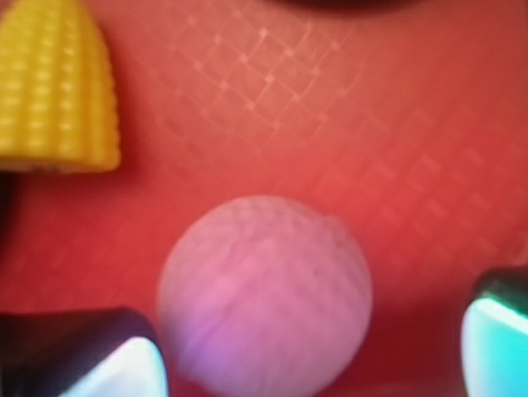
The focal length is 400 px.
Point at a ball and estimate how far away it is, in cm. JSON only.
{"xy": [266, 288], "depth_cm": 7.0}
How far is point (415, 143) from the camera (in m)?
0.103
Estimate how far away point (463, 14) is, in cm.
10.3
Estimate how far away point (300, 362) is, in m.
0.071
